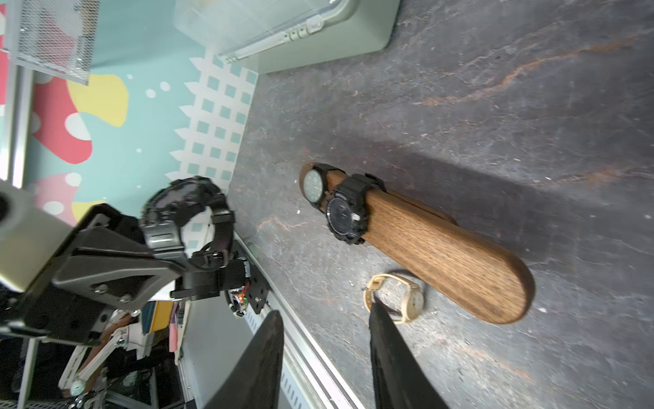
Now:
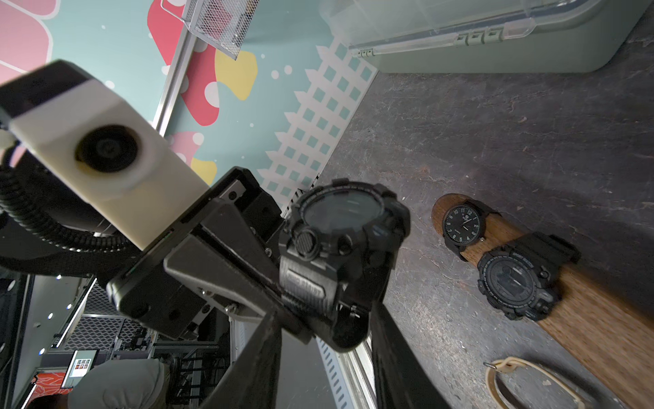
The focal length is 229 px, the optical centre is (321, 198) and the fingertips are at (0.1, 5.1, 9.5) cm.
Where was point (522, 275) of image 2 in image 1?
[345, 208]
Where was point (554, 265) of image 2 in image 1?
[357, 193]
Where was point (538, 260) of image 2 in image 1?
[349, 193]
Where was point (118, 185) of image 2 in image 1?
out of view
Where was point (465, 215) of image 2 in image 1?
[314, 177]
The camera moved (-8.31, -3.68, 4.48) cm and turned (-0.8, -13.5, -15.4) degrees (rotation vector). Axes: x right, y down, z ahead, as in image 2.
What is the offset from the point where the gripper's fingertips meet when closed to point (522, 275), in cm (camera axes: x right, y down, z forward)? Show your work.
In image 1: (345, 208)
Lens distortion: small
Without the rotation = (345, 208) rotated by (0.8, 13.5, 15.4) degrees = (398, 219)
Disparity in x = 398 - 522 = -124 px
Pixels from centre = 398 - 321 = 77 px
Depth = (focal length * move right - pixels from centre * move ahead) / disparity = (229 * (-8.31) - 77 * 4.48) / (-124) = (-1902.99 - 344.96) / (-124) = -2247.95 / (-124) = 18.1 cm
Right of the camera ~ 15.9 cm
Down from the camera ~ 5.7 cm
From the fingertips = (right, down, depth) - fingertips = (15.9, 5.7, 18.1) - (0.1, 5.1, 9.5) = (15.8, 0.6, 8.6) cm
Between the fingers? no
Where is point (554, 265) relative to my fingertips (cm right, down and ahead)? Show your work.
In image 1: (357, 193)
Lens distortion: small
Without the rotation = (357, 193) rotated by (0.8, 13.5, 15.4) degrees = (415, 207)
Disparity in x = 415 - 554 = -139 px
Pixels from centre = 415 - 321 = 94 px
Depth = (focal length * move right - pixels from centre * move ahead) / disparity = (229 * (-8.31) - 94 * 4.48) / (-139) = (-1902.99 - 421.12) / (-139) = -2324.11 / (-139) = 16.7 cm
Right of the camera ~ 17.0 cm
Down from the camera ~ 4.6 cm
From the fingertips = (right, down, depth) - fingertips = (17.0, 4.6, 16.7) - (0.1, 5.1, 9.5) = (16.9, -0.5, 7.2) cm
Between the fingers? no
